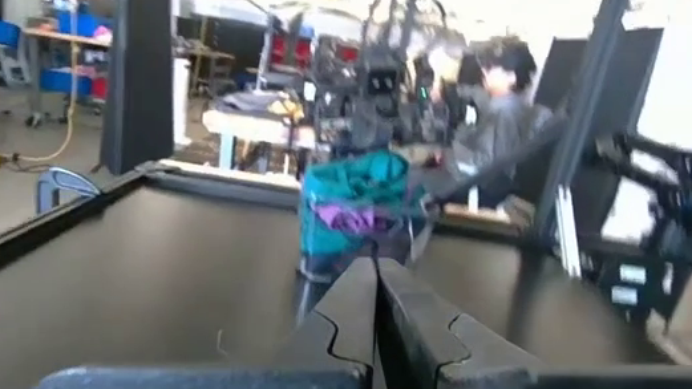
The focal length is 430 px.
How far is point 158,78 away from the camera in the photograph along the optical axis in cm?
351.3

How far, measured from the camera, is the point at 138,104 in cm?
344.8

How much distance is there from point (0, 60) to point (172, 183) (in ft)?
16.406

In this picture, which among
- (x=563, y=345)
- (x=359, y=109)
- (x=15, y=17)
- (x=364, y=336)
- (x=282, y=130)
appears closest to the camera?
(x=364, y=336)

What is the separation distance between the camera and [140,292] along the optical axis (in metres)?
0.433

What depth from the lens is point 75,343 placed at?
13.69 inches

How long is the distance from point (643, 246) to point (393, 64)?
24.93 inches

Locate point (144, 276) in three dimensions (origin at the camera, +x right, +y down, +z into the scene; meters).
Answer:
(-0.221, 0.090, 0.463)

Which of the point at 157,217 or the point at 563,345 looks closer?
the point at 563,345

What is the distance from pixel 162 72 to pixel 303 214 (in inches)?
136.95

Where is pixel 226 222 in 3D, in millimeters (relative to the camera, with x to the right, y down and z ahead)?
(-184, 43, 657)

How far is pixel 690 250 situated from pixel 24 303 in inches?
39.78

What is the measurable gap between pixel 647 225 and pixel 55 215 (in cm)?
100.7

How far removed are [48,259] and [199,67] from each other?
435.5cm

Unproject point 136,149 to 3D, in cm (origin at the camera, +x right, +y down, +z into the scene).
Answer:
(-172.4, -37.1, 349.5)

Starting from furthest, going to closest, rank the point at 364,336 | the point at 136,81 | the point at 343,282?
the point at 136,81
the point at 343,282
the point at 364,336

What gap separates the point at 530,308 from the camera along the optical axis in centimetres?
53.7

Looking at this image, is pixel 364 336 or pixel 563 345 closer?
pixel 364 336

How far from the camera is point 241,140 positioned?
199.9 cm

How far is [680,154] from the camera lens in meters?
0.782

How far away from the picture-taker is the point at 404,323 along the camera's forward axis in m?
0.074

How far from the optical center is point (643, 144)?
0.881 metres

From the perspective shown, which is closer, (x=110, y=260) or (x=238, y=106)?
(x=110, y=260)
